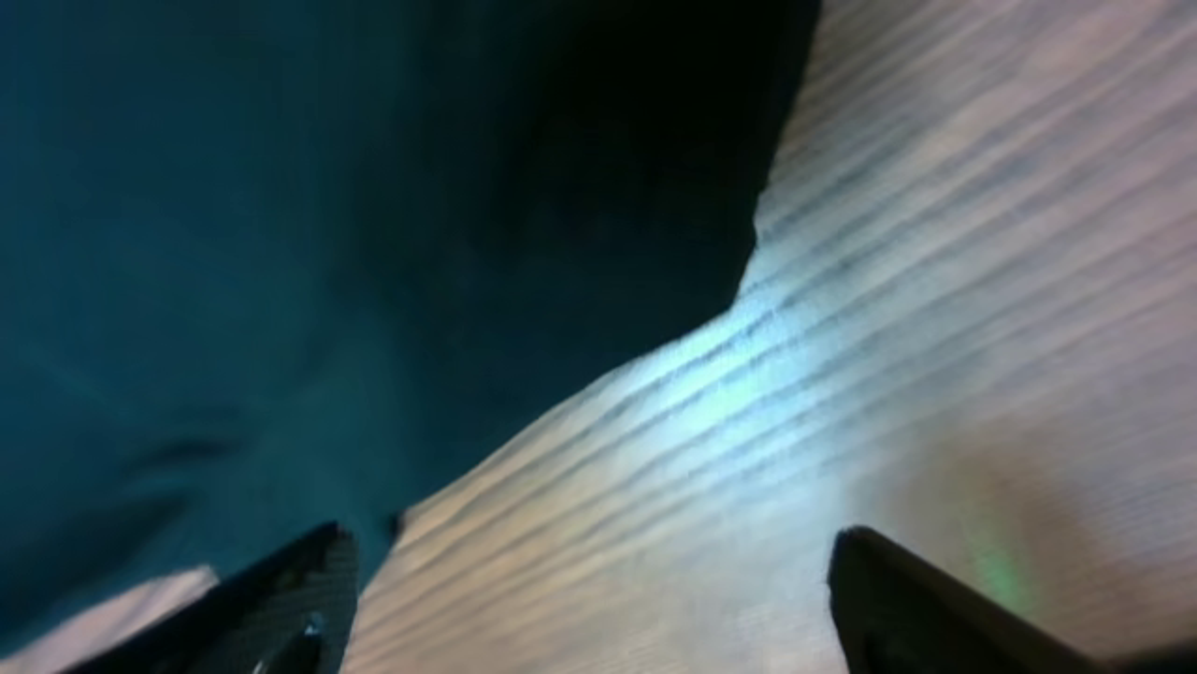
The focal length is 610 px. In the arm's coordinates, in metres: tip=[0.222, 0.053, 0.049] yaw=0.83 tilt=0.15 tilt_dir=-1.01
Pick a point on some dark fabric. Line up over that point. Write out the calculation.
Dark fabric: at (376, 208)
Going straight down, the gripper lands at: (604, 343)
Gap right in the image ~ -0.050 m
Gap up in the image ~ 0.032 m
Image right, in the arm's axes = (cos(yaw), sin(yaw)) = (cos(0.83), sin(0.83)) = (0.675, 0.738)
Image up, in the arm's axes = (-sin(yaw), cos(yaw)) = (-0.738, 0.675)
Move = gap right * image right + gap up * image up = -0.050 * (0.675, 0.738) + 0.032 * (-0.738, 0.675) = (-0.057, -0.015) m
Target = tip + move = (0.222, 0.053) + (-0.057, -0.015) = (0.165, 0.038) m
Distance to move = sqrt((-0.057)**2 + (-0.015)**2) = 0.059 m
Lined up to begin with (within 0.02 m)? 0.059 >= 0.02, so no
